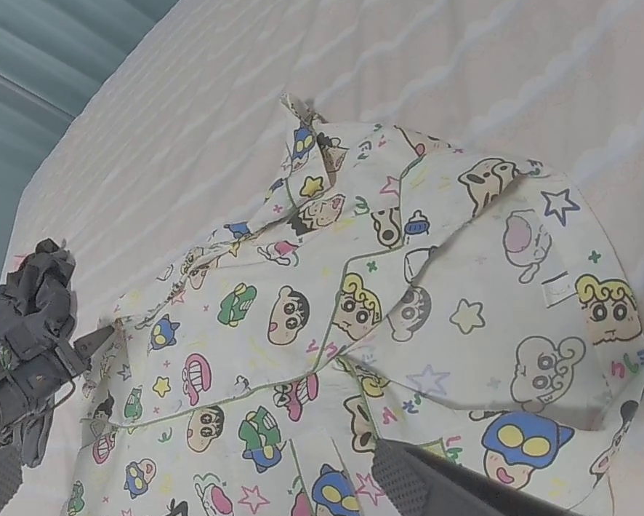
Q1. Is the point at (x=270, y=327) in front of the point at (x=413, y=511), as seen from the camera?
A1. no

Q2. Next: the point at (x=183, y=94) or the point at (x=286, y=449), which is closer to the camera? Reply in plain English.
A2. Looks like the point at (x=286, y=449).

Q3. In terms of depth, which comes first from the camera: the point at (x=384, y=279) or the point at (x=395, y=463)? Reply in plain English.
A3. The point at (x=395, y=463) is nearer the lens.

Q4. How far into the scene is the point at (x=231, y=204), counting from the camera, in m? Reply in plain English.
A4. 0.437 metres, roughly.

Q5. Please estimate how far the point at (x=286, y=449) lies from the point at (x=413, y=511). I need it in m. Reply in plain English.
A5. It comes to 0.215 metres.

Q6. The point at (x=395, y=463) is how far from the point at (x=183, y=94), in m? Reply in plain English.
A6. They're about 0.717 metres apart.

